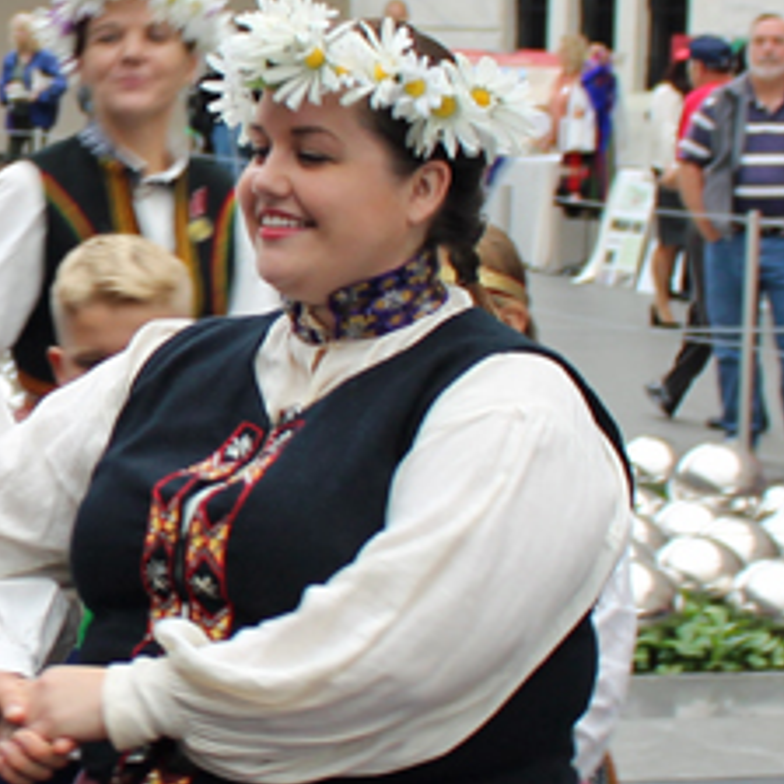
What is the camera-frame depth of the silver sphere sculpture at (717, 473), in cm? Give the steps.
Edge pixels: (673, 473), (760, 473)
Actual size parallel to the image plane ≈ 30.5 cm
Size in pixels = 760 − 673 = 87 px
Focal length ≈ 2680 px
Distance = focal length × actual size / size in pixels = 2680 × 30.5 / 87 = 939.5 cm
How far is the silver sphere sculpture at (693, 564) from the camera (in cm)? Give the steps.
Edge pixels: (655, 564), (743, 564)
Actual size parallel to the image plane ≈ 27.4 cm
Size in pixels = 743 − 655 = 88 px
Distance = focal length × actual size / size in pixels = 2680 × 27.4 / 88 = 834.5 cm
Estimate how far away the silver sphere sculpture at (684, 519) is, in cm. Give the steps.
Edge pixels: (653, 523), (715, 512)
Actual size parallel to the image plane ≈ 20.7 cm
Size in pixels = √((715 − 653)² + (523 − 512)²) = 63 px
Distance = focal length × actual size / size in pixels = 2680 × 20.7 / 63 = 880.6 cm
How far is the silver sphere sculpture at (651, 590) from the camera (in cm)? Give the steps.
Edge pixels: (636, 549), (647, 621)
Actual size parallel to the image plane ≈ 22.1 cm
Size in pixels = √((647 − 636)² + (621 − 549)²) = 73 px
Distance = focal length × actual size / size in pixels = 2680 × 22.1 / 73 = 811.3 cm
